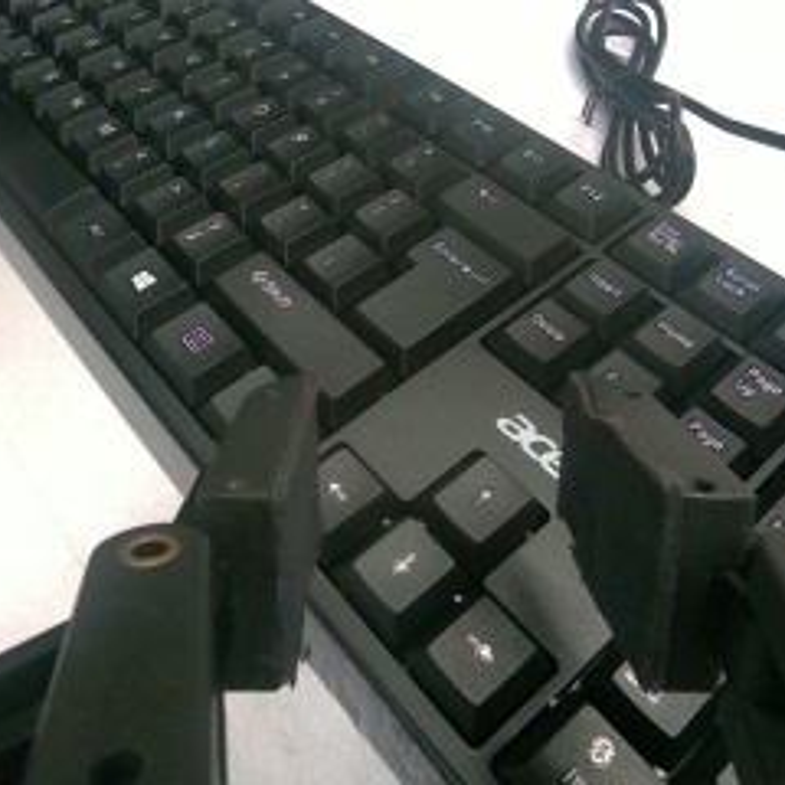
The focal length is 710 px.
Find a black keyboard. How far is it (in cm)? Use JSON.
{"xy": [279, 207], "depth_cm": 17.7}
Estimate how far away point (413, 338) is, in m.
0.151
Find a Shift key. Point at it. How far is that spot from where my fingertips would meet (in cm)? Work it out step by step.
Where the fingertips would meet: pixel (434, 433), depth: about 11.2 cm
Shift key: pixel (289, 328), depth: about 15.5 cm
Forward = object depth - fingertip depth = 15.5 - 11.2 = 4.3 cm
Right of the fingertips: about -2.8 cm
Down from the fingertips: about -2.0 cm
Straight-line distance = sqrt(forward^2 + right^2 + down^2) = sqrt(4.3^2 + (-2.8)^2 + (-2.0)^2) = 5.5 cm
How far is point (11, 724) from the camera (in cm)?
6.3
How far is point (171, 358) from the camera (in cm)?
15.1
